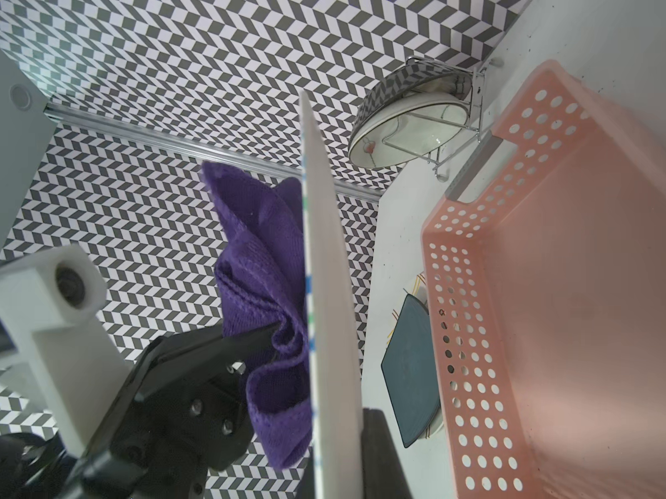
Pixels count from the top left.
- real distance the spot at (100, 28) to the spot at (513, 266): 76.0 centimetres
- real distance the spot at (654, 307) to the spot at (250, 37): 59.8 centimetres
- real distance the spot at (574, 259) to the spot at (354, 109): 49.4 centimetres
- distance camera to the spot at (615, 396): 19.7 centimetres
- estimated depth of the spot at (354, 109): 61.0 centimetres
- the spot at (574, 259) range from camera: 24.2 centimetres
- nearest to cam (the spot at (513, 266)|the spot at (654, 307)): the spot at (654, 307)
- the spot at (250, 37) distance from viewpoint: 48.7 centimetres
